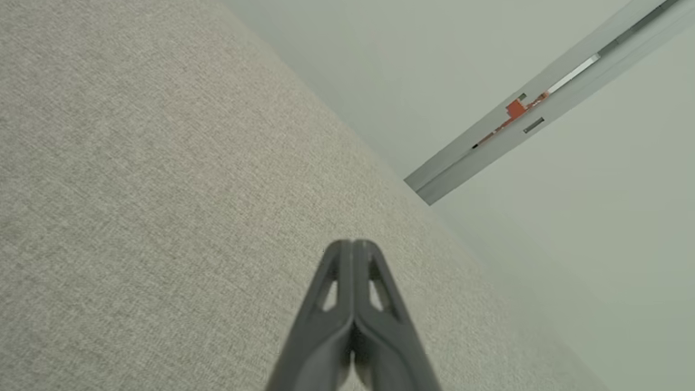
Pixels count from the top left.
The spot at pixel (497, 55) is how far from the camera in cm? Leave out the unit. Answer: 69.7
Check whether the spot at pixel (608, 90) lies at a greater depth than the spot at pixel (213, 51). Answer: Yes
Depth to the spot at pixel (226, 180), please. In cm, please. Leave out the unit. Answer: 25.6
